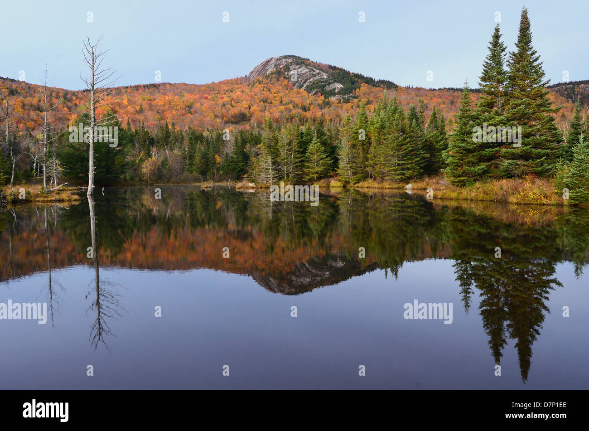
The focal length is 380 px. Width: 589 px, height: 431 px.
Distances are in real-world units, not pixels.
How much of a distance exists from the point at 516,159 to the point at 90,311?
32932 mm

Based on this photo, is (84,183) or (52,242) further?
(84,183)

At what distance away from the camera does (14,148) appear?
46344mm

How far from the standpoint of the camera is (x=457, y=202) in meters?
31.1

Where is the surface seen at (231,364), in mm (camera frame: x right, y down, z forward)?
(-786, 1854, 4715)

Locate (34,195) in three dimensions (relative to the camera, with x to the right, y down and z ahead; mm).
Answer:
(-19990, -1534, 29156)

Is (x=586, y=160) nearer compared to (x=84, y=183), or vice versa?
(x=586, y=160)

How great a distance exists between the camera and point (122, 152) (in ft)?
208

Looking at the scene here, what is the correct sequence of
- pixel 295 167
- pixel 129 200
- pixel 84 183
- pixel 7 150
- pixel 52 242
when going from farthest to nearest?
pixel 295 167, pixel 84 183, pixel 7 150, pixel 129 200, pixel 52 242

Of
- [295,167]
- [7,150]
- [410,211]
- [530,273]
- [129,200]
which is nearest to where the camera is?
[530,273]

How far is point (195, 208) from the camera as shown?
26.2 m

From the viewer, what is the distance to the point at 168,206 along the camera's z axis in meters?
27.4

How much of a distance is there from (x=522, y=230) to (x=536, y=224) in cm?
277

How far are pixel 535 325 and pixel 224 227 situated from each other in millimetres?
13149

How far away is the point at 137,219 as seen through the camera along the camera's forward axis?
19.3 m

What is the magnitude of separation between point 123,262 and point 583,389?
10164mm

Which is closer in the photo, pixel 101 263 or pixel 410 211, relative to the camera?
pixel 101 263

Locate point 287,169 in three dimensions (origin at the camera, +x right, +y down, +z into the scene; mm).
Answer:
(-1130, -7871, 65188)

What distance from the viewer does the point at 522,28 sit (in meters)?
30.3

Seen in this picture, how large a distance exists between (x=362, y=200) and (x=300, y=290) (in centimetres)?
2613

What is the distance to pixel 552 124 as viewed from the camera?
97.1 ft

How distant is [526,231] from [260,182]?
52899 millimetres

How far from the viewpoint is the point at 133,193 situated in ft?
148
